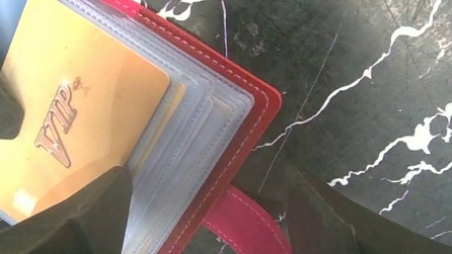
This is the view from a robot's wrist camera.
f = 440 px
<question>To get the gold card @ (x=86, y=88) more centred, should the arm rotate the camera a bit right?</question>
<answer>No.</answer>
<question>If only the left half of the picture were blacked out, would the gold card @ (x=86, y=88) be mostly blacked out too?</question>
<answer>Yes.</answer>
